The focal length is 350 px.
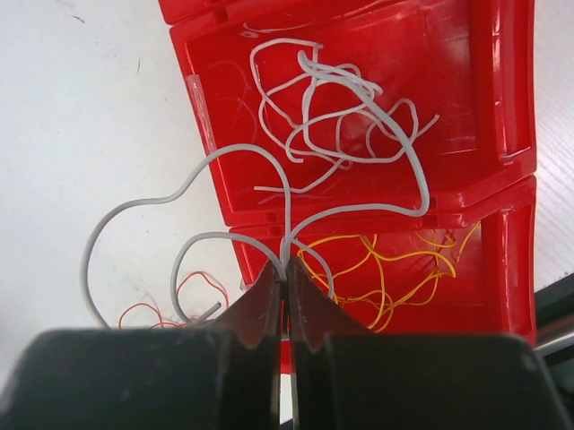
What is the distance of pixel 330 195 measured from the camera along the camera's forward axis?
20.9cm

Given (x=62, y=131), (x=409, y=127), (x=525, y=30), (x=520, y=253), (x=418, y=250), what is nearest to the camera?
(x=525, y=30)

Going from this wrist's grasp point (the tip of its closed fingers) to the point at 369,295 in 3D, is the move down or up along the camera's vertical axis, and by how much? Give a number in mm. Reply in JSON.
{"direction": "down", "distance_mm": 44}

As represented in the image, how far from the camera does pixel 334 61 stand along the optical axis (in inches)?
9.12

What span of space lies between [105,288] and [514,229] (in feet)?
1.428

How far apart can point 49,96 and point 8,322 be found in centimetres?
41.8

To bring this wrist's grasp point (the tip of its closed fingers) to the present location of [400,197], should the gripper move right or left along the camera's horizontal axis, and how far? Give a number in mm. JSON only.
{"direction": "right", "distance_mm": 59}

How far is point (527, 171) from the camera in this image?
0.185 meters

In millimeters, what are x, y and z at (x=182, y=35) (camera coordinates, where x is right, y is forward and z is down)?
(-57, 187, -100)

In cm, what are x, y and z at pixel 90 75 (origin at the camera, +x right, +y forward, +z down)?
(-18.3, 32.1, -13.4)

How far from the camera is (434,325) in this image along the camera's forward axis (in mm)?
255

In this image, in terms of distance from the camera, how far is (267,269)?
0.123m

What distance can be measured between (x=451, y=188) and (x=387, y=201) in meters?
0.032

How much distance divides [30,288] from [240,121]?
1.514 ft

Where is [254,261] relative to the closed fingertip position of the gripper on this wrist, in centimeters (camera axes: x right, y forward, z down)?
(-2.1, 7.9, 0.9)

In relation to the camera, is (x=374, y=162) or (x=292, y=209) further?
(x=374, y=162)

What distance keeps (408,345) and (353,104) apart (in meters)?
0.227

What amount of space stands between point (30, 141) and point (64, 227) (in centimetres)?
10.3

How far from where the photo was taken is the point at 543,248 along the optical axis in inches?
9.22

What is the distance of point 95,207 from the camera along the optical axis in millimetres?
384

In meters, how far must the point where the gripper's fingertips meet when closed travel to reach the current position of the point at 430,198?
0.082

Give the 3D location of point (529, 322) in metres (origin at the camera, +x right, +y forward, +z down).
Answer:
(0.153, 0.219, 0.065)

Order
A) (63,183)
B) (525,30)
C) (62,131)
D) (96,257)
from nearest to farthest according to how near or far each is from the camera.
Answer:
(525,30)
(62,131)
(63,183)
(96,257)

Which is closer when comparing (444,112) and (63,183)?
(444,112)

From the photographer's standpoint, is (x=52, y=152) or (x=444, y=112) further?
(x=52, y=152)

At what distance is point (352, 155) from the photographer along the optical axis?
25.0 cm

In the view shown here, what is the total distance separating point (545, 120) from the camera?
8.22 inches
